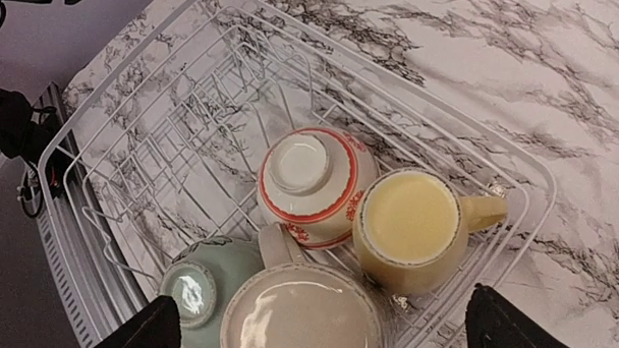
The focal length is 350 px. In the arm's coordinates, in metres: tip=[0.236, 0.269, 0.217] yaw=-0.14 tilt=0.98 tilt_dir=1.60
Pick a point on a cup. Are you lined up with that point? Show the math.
Cup: pixel (412, 224)
Where the gripper would land if lowered vertically: (349, 317)
Error right in the image ≈ 0.031 m
Error up in the image ≈ 0.046 m
Image right, in the arm's axes = (cos(yaw), sin(yaw)) = (cos(-0.14), sin(-0.14)) = (0.990, -0.140)
Image up, in the arm's axes = (-sin(yaw), cos(yaw)) = (0.140, 0.990)
Move = error right × image right + error up × image up = 0.031 × (0.990, -0.140) + 0.046 × (0.140, 0.990) = (0.037, 0.041) m
New position = tip + move = (0.236, 0.269) + (0.037, 0.041) = (0.273, 0.310) m
Distance to move = √(0.037² + 0.041²) = 0.055 m
Lined up (within 0.02 m)? 0.055 ≥ 0.02, so no
